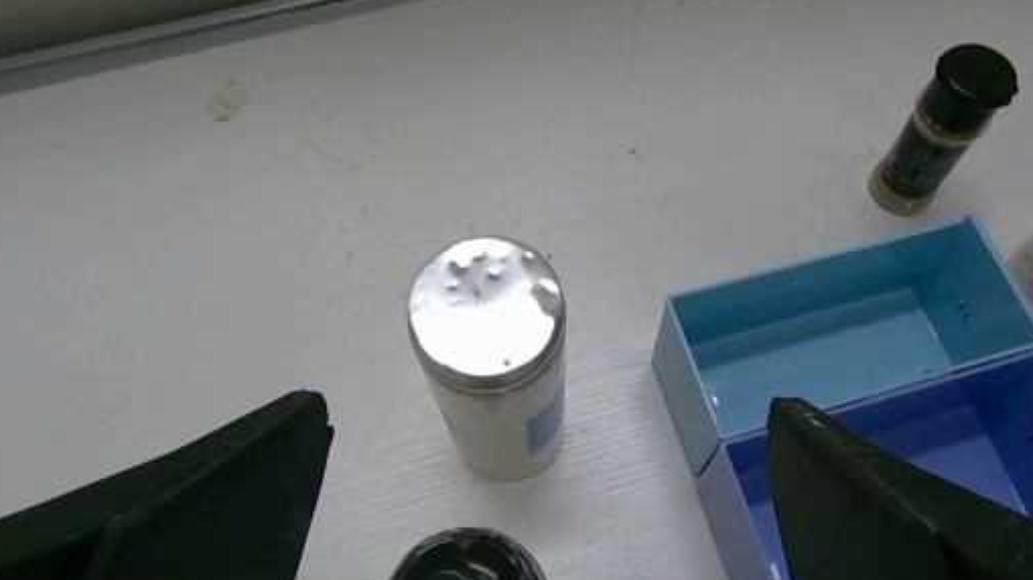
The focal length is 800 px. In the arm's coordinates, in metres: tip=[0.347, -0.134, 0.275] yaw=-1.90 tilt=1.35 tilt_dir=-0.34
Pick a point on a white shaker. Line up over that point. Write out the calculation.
White shaker: at (486, 307)
Spot straight below the gripper: (538, 566)
Gap right in the picture: about -0.021 m
Gap up in the picture: about 0.083 m
Picture right, in the arm's axes = (cos(yaw), sin(yaw)) = (cos(-1.90), sin(-1.90)) = (-0.323, -0.946)
Picture up, in the arm's axes = (-sin(yaw), cos(yaw)) = (0.946, -0.323)
Move = gap right * picture right + gap up * picture up = -0.021 * (-0.323, -0.946) + 0.083 * (0.946, -0.323) = (0.085, -0.007) m
Target = tip + move = (0.347, -0.134) + (0.085, -0.007) = (0.432, -0.141) m
Distance to move = sqrt(0.085^2 + (-0.007)^2) = 0.085 m
Lined up before moving (within 0.02 m)? 0.085 >= 0.02, so no
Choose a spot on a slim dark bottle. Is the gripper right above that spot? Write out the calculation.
Slim dark bottle: at (977, 82)
Spot straight below the gripper: (538, 566)
Gap right in the picture: about 0.215 m
Gap up in the picture: about 0.237 m
Picture right, in the arm's axes = (cos(yaw), sin(yaw)) = (cos(-1.90), sin(-1.90)) = (-0.323, -0.946)
Picture up, in the arm's axes = (-sin(yaw), cos(yaw)) = (0.946, -0.323)
Move = gap right * picture right + gap up * picture up = 0.215 * (-0.323, -0.946) + 0.237 * (0.946, -0.323) = (0.155, -0.280) m
Target = tip + move = (0.347, -0.134) + (0.155, -0.280) = (0.502, -0.414) m
Distance to move = sqrt(0.155^2 + (-0.280)^2) = 0.320 m
Lined up (within 0.02 m)? 0.320 >= 0.02, so no
